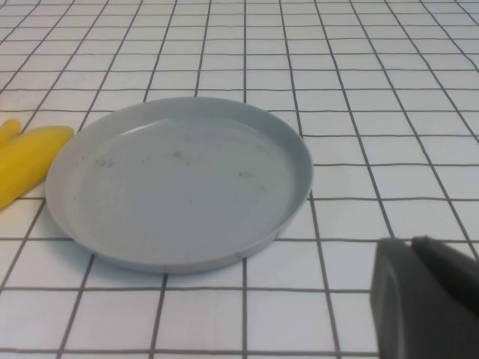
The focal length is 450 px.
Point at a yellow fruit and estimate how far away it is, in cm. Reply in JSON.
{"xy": [27, 157], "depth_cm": 34.8}
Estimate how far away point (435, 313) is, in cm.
6.6
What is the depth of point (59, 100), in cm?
46.3
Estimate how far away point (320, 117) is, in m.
0.441
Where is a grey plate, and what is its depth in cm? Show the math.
Pixel: (182, 185)
Edges: (46, 189), (310, 181)
Size in pixels = √((310 − 46)² + (189 − 181)²) = 264 px
Real size ≈ 19.1 cm
Distance from the camera = focal length × real size / size in pixels = 450 × 19.1 / 264 = 32.6 cm
